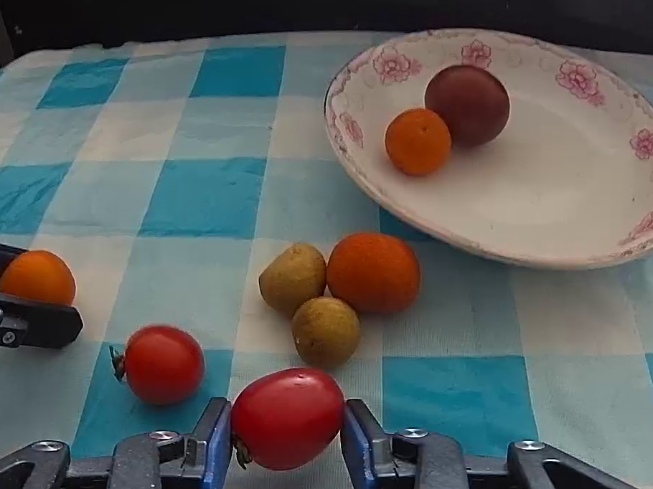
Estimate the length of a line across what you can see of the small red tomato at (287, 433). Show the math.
True size: about 2.7 cm
Edge pixels: (287, 369), (287, 469)
Size in the image = 469 - 369 = 100 px
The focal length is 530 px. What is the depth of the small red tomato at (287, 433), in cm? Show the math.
Depth = focal length * true size / size in the image = 530 * 2.7 / 100 = 14.3 cm
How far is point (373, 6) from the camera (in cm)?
33.1
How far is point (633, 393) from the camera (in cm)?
16.9
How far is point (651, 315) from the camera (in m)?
0.19
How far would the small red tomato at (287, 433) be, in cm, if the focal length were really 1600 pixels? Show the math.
Depth = focal length * true size / size in the image = 1600 * 2.7 / 100 = 43.2 cm
